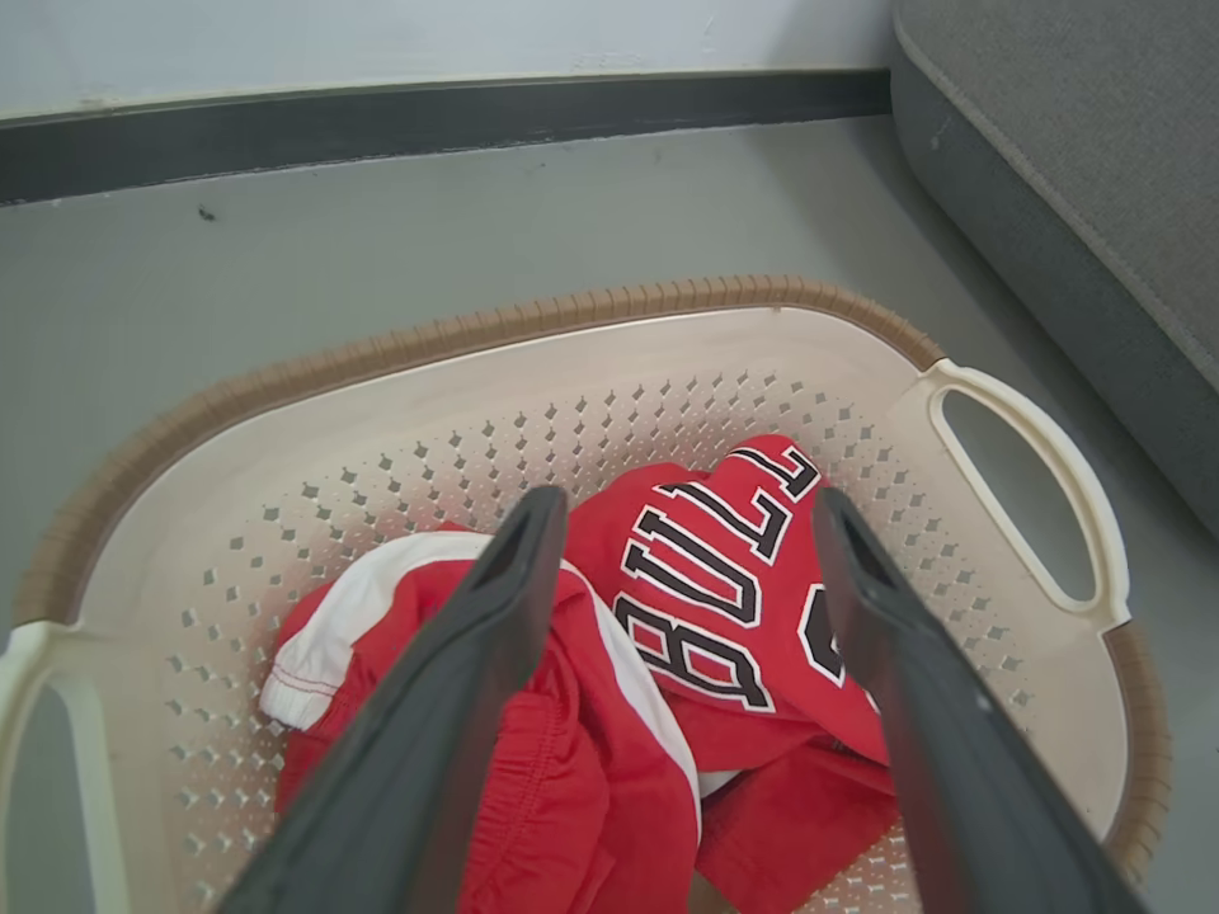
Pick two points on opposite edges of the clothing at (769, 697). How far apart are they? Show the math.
Physical size ~ 17.5 cm
Opposite edges: (671, 463), (841, 867)
Size in pixels = sqrt((841 - 671)**2 + (867 - 463)**2) = 438 px
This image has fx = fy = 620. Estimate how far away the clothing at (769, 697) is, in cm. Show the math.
Depth = focal length * physical size / size in pixels = 620 * 17.5 / 438 = 24.8 cm
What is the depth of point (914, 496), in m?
0.266
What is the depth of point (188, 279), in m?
0.328
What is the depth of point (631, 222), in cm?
43.4
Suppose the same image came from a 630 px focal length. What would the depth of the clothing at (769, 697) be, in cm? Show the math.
Depth = focal length * physical size / size in pixels = 630 * 17.5 / 438 = 25.2 cm
